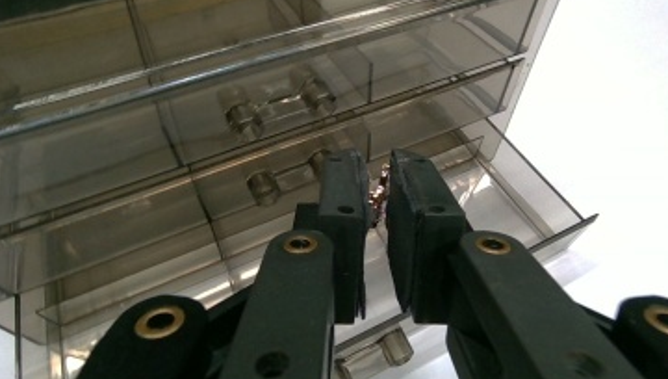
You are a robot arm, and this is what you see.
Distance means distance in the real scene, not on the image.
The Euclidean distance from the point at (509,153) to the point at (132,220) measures 19.5 cm.
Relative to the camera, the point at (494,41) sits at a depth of 15.9 cm.
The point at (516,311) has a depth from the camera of 5.7 cm.
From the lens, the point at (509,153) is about 22.9 cm away.
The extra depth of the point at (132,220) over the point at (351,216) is 6.7 cm.
